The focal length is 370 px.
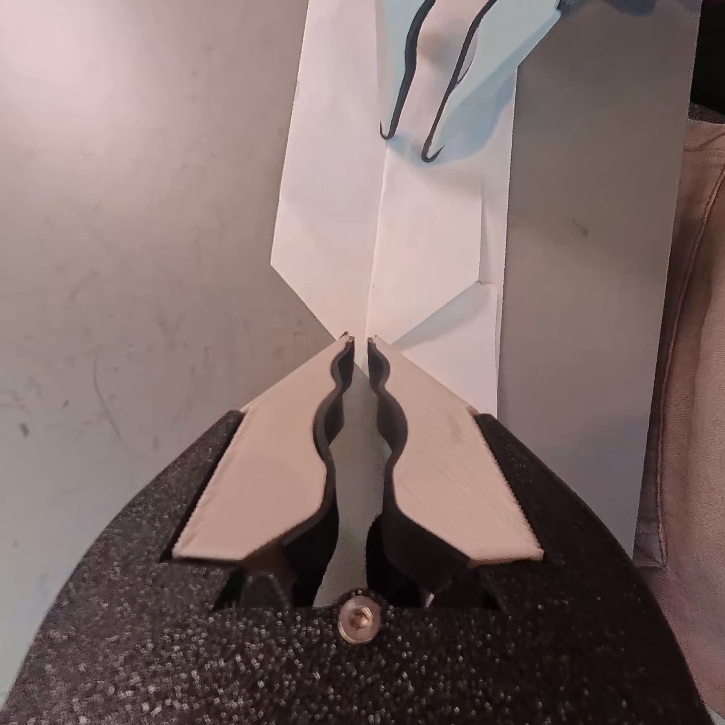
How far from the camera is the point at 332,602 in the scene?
5.80 inches

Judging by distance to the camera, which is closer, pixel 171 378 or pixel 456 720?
pixel 456 720

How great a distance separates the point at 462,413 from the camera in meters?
0.096

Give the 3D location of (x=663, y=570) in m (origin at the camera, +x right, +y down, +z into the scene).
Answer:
(0.151, 0.105, 0.180)

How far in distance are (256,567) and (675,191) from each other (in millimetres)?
263

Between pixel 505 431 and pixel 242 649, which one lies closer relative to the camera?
pixel 242 649

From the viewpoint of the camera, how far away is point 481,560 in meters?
0.062

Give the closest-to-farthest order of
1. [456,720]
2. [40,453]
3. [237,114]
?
[456,720]
[40,453]
[237,114]

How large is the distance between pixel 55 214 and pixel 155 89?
70 millimetres

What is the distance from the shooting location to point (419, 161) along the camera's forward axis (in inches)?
7.32

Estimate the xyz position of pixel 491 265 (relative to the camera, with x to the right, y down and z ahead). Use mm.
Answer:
(62, -45, 182)

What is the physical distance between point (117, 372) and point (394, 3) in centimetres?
17.5

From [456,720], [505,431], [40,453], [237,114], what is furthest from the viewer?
[237,114]

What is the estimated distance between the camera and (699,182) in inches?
8.48

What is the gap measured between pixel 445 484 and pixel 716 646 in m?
0.199

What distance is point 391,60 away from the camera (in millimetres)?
157

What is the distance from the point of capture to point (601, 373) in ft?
0.591

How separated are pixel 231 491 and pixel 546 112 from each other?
23.3 centimetres

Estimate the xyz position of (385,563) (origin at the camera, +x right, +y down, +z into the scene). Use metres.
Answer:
(0.010, 0.085, 0.152)

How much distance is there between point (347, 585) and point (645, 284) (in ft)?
0.670

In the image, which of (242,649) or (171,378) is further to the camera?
(171,378)

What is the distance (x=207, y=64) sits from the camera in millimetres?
179

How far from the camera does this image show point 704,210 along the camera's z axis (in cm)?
20.2
